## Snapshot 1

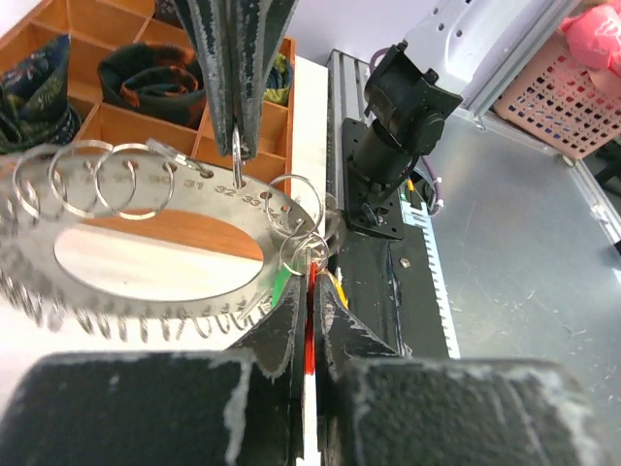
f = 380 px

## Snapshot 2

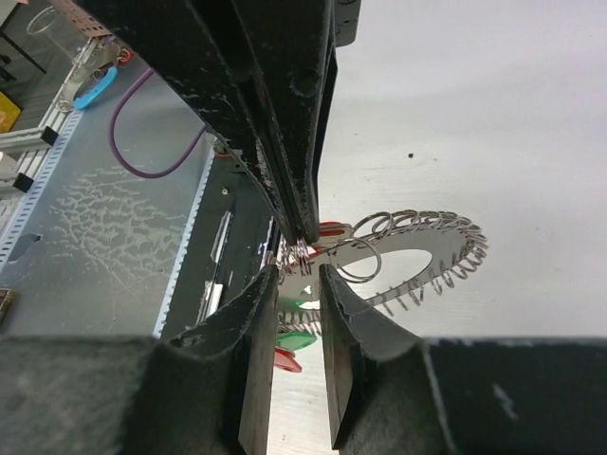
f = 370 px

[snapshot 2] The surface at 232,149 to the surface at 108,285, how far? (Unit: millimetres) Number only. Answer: 457
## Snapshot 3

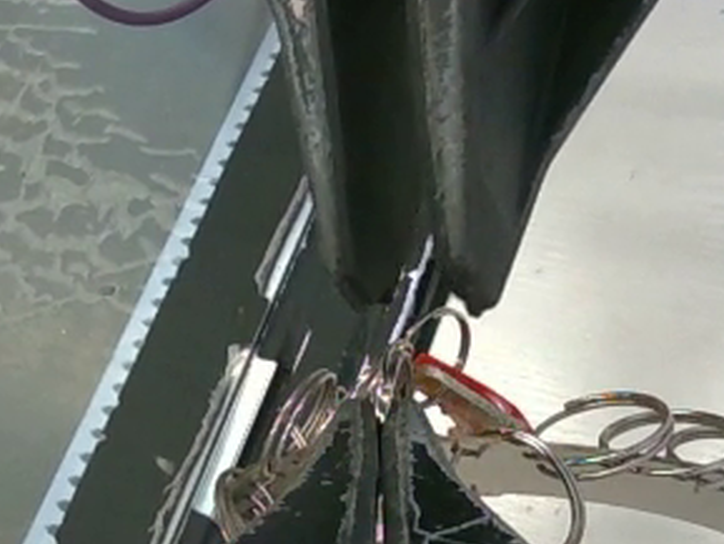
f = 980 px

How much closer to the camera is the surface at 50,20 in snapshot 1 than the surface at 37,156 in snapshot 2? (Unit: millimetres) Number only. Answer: 327
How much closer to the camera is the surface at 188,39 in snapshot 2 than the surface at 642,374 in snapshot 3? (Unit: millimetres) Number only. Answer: 285
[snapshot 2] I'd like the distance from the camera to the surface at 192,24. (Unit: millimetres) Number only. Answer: 78
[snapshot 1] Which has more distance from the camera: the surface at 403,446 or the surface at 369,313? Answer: surface at 369,313
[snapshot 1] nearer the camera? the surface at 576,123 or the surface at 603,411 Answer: surface at 603,411
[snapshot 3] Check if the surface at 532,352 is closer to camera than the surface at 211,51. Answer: Yes.
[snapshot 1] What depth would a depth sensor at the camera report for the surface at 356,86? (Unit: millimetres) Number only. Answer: 608
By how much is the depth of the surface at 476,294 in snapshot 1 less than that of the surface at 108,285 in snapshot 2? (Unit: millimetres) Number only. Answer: 76
